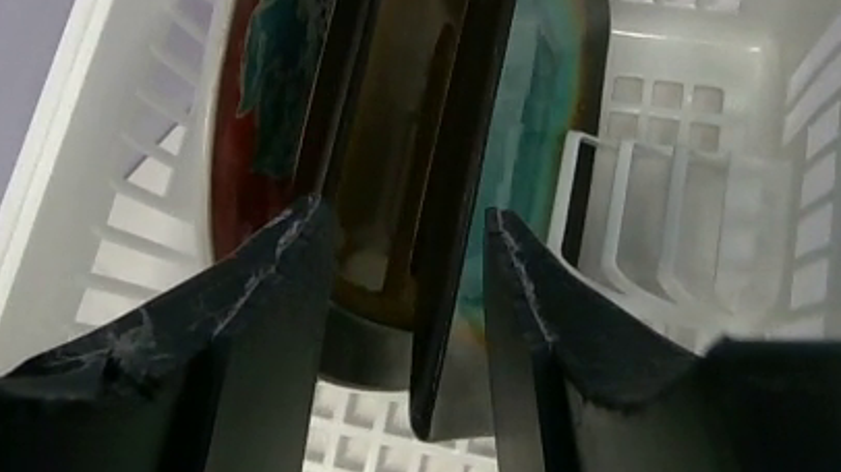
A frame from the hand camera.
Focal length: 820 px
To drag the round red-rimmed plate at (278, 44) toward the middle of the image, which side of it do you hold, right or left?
right
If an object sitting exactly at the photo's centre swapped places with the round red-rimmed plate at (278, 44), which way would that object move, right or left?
left
